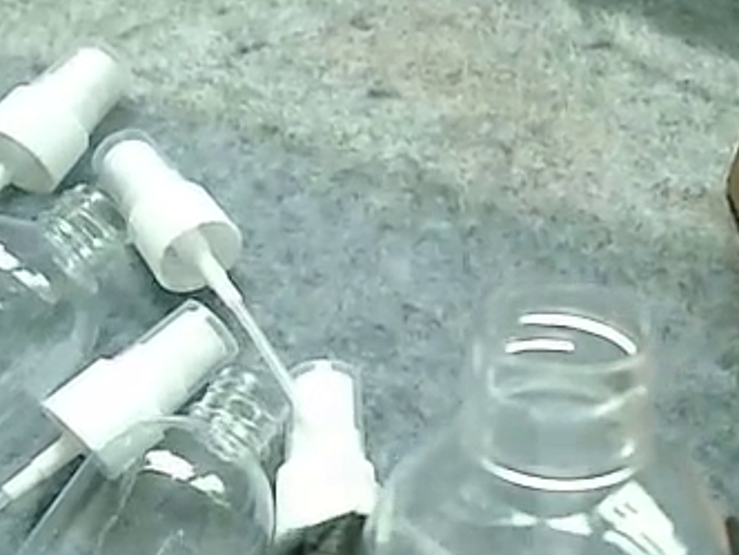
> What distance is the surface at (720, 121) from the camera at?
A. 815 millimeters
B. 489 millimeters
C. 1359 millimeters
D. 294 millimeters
D. 294 millimeters
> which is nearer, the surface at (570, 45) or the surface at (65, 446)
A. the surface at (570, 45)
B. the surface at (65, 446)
B. the surface at (65, 446)
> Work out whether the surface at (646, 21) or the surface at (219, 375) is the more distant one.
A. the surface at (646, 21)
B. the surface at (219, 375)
A. the surface at (646, 21)
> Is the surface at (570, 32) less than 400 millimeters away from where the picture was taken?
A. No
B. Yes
B. Yes
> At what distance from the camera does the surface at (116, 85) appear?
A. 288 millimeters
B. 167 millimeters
A. 288 millimeters
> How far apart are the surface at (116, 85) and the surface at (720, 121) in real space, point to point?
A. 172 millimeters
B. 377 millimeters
A. 172 millimeters
